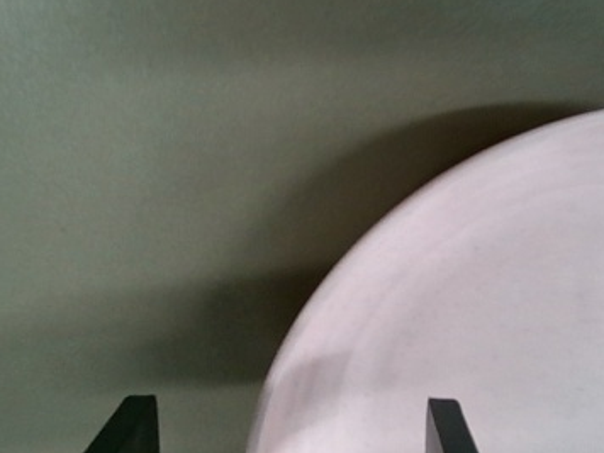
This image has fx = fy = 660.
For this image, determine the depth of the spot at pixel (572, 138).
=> Estimated at 0.163 meters.
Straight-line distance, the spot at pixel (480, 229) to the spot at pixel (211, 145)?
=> roughly 0.077 meters
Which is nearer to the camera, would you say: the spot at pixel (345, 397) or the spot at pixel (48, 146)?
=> I'd say the spot at pixel (48, 146).
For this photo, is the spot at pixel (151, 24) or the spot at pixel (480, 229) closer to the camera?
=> The spot at pixel (151, 24) is the nearer one.
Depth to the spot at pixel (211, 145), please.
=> That's 0.169 meters.
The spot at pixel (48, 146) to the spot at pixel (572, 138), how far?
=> Around 0.132 meters, point to point.
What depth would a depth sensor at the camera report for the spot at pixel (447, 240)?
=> Roughly 0.180 meters from the viewpoint.
